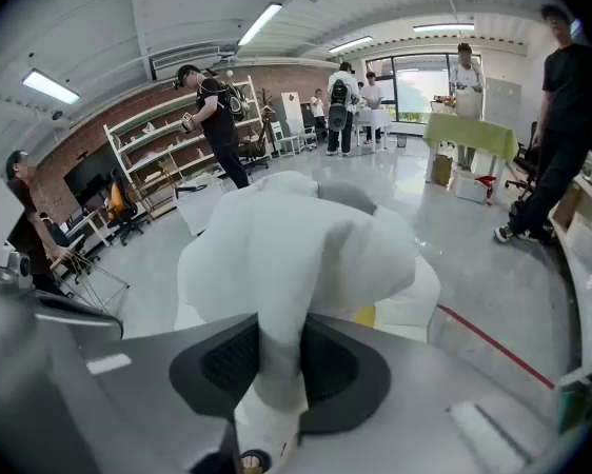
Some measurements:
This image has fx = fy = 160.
1. Distance of the spot at 153,238 from the lens? Use cm.
173 centimetres.
2. Find the depth of the spot at 261,162. Use cm.
324 centimetres.
3. how far apart the spot at 261,162 and the spot at 158,313
Use cm.
325 centimetres.
4. Depth-wise, which is further back, the spot at 151,134 or the spot at 411,316?
The spot at 151,134.
5. Need depth of the spot at 158,313 from the camera. Use cm.
82 centimetres.
6. i need the depth for the spot at 336,136
Use cm.
263 centimetres.
